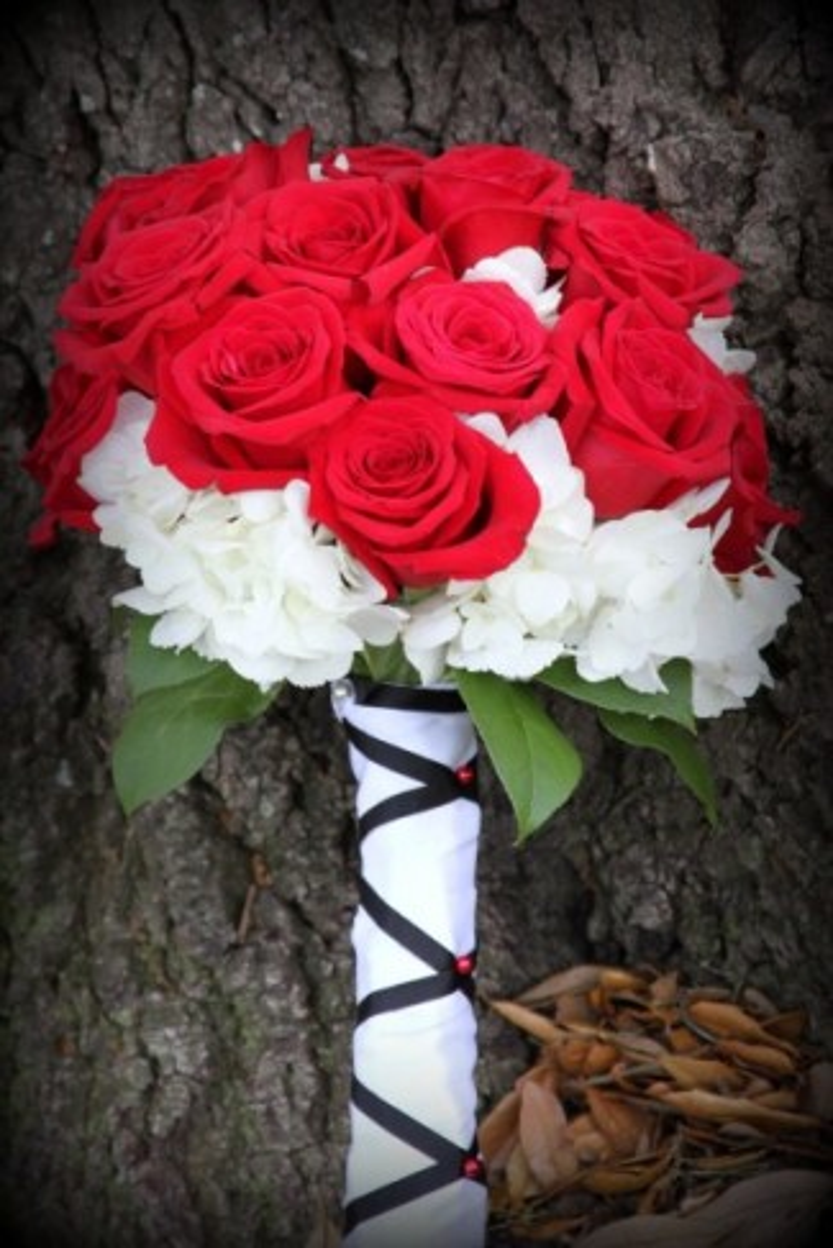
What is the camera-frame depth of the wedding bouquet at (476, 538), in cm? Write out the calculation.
Opposite edges: (252, 146), (476, 1247)
Actual span parallel to the image plane ≈ 36.9 cm
Span in the image = sqrt((476 - 252)^2 + (1247 - 146)^2) = 1124 px
Focal length ≈ 2950 px
Distance = focal length * actual span / span in the image = 2950 * 36.9 / 1124 = 96.8 cm
